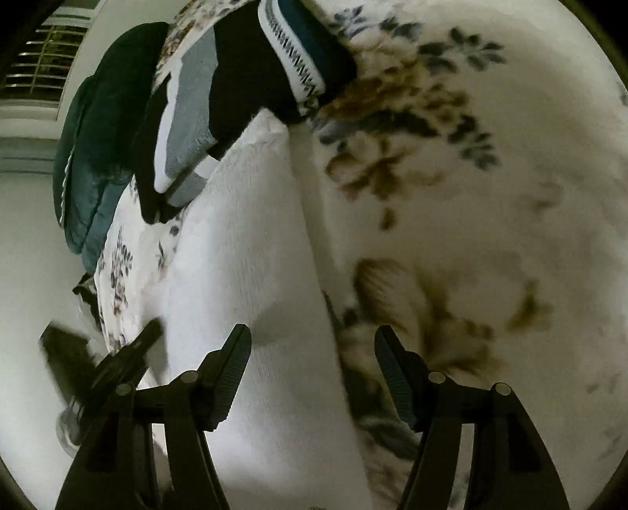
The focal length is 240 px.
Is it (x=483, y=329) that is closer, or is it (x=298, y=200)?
(x=483, y=329)

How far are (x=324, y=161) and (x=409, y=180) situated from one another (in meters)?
0.063

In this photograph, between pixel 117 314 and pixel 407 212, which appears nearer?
pixel 407 212

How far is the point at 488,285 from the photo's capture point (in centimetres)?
10.6

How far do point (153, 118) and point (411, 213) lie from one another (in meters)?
0.374

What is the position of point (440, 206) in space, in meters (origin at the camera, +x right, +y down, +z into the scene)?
(0.071, -0.034, 0.121)

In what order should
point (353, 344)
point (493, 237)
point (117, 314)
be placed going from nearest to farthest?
point (493, 237) < point (353, 344) < point (117, 314)

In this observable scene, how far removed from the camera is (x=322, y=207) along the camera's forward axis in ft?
0.528

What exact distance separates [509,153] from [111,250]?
2.610 feet

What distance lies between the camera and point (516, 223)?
3.81 inches

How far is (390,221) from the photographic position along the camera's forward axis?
13.7 cm

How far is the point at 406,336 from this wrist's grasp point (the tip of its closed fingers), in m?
0.052

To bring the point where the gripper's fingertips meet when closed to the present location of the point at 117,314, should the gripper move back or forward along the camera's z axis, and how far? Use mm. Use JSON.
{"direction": "forward", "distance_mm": 344}

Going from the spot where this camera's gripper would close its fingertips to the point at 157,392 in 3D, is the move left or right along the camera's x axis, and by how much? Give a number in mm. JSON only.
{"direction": "left", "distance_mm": 57}

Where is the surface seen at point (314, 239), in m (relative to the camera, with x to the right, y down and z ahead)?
(-0.001, -0.018, 0.164)

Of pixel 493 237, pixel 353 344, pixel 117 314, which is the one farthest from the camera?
pixel 117 314

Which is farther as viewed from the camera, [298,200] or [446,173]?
[298,200]

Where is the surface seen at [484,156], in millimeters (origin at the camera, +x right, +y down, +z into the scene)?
(99, -64, 105)

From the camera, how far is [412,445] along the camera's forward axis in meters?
0.121

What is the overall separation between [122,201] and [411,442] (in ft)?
2.230

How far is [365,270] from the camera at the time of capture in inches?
5.69

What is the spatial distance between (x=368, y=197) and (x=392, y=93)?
0.084 m

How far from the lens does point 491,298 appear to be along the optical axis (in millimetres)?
105

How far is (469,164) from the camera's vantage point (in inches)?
4.35

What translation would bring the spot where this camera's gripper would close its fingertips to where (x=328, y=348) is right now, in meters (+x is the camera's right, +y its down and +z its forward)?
(0.007, 0.019, 0.026)

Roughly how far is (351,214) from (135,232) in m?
0.430

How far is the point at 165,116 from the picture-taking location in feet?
0.757
